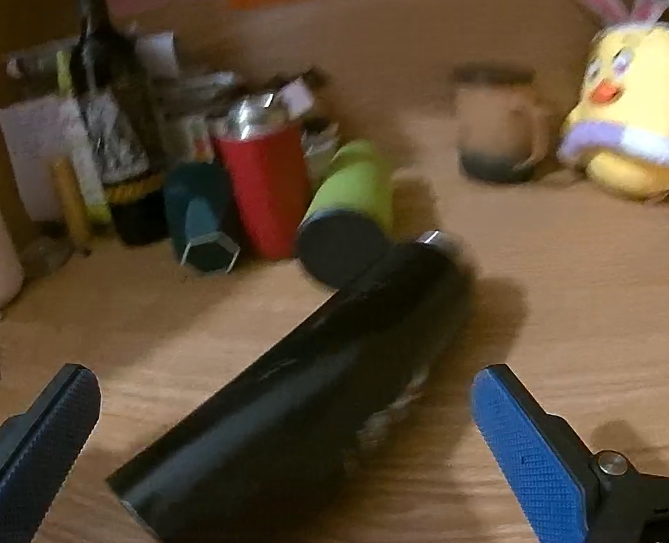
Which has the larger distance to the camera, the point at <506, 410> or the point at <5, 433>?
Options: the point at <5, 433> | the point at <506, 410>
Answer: the point at <506, 410>
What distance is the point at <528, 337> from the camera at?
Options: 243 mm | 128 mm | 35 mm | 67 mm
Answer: 243 mm
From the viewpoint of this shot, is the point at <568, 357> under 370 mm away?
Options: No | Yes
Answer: Yes
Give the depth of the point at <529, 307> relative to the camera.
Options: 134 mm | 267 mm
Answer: 267 mm
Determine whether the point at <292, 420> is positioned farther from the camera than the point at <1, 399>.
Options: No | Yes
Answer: No
